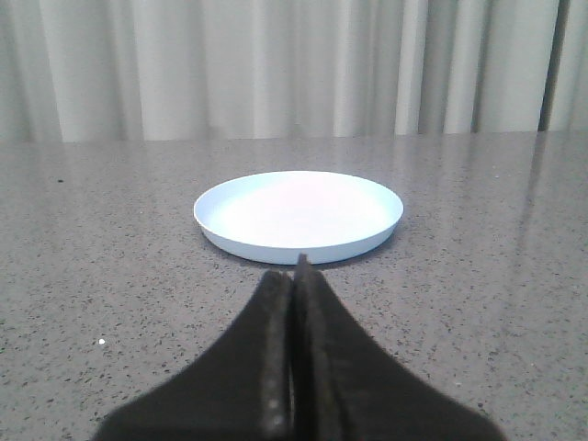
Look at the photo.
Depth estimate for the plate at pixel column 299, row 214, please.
Approximately 42.9 cm.
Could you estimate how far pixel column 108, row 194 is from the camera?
Approximately 49.6 cm.
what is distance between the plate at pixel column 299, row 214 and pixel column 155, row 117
Approximately 39.1 cm.
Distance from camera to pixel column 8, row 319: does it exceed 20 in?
No.
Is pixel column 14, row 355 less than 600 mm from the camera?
Yes.
